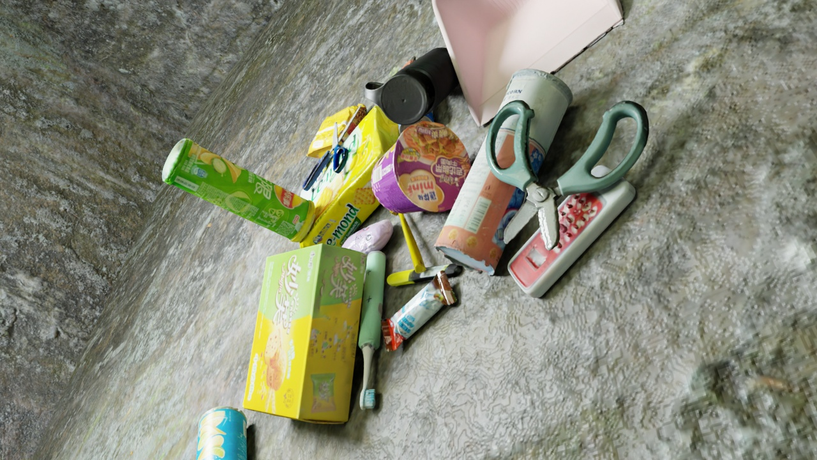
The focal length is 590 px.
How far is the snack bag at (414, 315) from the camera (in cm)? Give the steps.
Opposite edges: (383, 337), (450, 284)
Physical size parallel to the image plane ≈ 9.6 cm
Apparent size = √((450 - 383)² + (337 - 284)²) = 85 px
Depth = focal length · physical size / apparent size = 590 · 9.6 / 85 = 66.6 cm
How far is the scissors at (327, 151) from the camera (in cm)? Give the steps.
Opposite edges: (344, 108), (308, 190)
Physical size parallel to the image plane ≈ 14.7 cm
Apparent size = √((344 - 308)² + (190 - 108)²) = 90 px
Depth = focal length · physical size / apparent size = 590 · 14.7 / 90 = 96.4 cm
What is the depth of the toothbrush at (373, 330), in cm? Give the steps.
Opposite edges: (376, 251), (363, 410)
Physical size parallel to the image plane ≈ 19.7 cm
Apparent size = √((376 - 363)² + (410 - 251)²) = 160 px
Depth = focal length · physical size / apparent size = 590 · 19.7 / 160 = 72.6 cm
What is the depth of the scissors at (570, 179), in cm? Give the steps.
Opposite edges: (484, 142), (646, 142)
Physical size parallel to the image plane ≈ 15.0 cm
Apparent size = 646 - 484 = 162 px
Depth = focal length · physical size / apparent size = 590 · 15.0 / 162 = 54.6 cm
